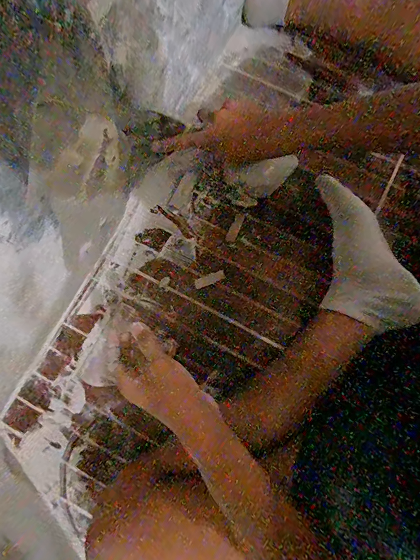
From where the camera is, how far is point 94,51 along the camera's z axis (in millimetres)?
286

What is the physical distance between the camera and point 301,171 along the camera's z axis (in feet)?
1.56

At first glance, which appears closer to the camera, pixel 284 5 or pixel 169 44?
pixel 169 44

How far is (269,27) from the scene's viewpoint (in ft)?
1.84

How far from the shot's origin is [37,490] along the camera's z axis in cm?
41.0

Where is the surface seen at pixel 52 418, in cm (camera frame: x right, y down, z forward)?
(-21.6, 19.0, 43.4)

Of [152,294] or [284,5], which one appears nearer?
[152,294]

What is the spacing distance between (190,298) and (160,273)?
60 mm

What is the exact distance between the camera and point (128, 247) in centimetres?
48.5

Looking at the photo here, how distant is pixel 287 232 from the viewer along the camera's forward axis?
47.6 centimetres

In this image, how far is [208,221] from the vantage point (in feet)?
1.62

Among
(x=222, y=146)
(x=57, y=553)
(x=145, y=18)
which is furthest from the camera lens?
(x=222, y=146)

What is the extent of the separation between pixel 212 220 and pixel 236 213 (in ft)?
0.13

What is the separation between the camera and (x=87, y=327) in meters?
0.46

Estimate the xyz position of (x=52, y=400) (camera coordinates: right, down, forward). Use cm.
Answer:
(-21.9, 16.8, 43.9)

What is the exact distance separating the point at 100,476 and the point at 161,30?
0.56m

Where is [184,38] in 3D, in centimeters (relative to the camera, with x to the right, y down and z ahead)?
(-3.3, -32.0, 41.9)

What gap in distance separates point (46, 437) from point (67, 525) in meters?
0.11

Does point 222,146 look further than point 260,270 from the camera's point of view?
Yes

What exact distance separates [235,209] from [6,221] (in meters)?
0.31

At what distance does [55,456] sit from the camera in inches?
16.62

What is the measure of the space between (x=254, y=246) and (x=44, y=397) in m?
0.37

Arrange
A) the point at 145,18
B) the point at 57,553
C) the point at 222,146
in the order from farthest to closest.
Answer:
the point at 222,146, the point at 57,553, the point at 145,18
